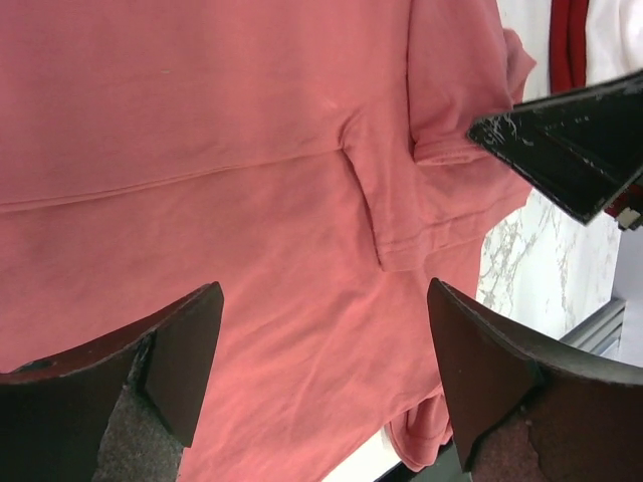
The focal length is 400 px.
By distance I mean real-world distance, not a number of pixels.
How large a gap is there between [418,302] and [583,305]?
38.2 centimetres

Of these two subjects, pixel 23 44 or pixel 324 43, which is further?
pixel 324 43

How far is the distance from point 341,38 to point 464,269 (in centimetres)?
19.4

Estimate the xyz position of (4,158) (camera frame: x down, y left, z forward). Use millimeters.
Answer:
(-32, 121, 146)

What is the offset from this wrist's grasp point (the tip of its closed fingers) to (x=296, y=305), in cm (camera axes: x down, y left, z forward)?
(2.0, 1.7, 9.3)

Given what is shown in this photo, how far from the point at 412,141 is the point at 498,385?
195 mm

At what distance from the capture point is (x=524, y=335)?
0.091 meters

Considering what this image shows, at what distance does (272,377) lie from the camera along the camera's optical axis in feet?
0.793

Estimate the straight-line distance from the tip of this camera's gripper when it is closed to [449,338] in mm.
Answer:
50

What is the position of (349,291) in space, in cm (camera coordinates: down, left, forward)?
(3.3, -1.5, 26.7)

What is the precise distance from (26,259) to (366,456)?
0.898 ft

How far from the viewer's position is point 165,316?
0.343 ft

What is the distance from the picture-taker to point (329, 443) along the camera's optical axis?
0.284 meters

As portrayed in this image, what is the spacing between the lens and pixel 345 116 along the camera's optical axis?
0.237m

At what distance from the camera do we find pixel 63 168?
0.516 ft

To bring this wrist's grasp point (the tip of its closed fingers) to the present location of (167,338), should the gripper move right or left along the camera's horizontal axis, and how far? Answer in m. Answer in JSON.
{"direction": "left", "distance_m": 0.038}

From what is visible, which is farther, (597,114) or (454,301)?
(597,114)

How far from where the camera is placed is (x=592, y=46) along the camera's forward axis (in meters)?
0.347

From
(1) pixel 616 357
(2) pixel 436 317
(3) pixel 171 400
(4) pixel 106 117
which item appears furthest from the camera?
(1) pixel 616 357

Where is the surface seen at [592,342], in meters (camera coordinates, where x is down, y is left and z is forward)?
(0.157, -0.413, 0.606)

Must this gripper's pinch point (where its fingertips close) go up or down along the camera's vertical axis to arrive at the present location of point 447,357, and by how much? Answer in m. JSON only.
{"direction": "down", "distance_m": 0.018}

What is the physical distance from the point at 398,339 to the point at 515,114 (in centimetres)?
18.2

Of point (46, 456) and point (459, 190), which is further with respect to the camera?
point (459, 190)

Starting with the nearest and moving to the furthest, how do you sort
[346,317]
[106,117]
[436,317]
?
1. [436,317]
2. [106,117]
3. [346,317]

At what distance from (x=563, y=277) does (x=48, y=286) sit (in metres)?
0.526

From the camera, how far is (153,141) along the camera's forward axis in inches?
6.91

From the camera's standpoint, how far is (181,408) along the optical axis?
106 mm
